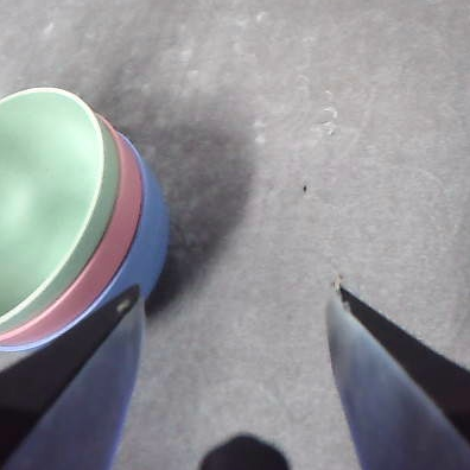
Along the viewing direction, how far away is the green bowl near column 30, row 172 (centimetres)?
35.5 centimetres

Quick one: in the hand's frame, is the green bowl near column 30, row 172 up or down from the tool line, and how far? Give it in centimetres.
4.2 centimetres down

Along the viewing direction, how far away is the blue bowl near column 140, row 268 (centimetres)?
29.4 centimetres

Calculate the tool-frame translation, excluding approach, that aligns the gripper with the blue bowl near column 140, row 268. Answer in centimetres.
5.2 centimetres to the left, 7.1 centimetres down

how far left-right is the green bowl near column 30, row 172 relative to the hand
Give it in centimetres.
13.5 centimetres to the left

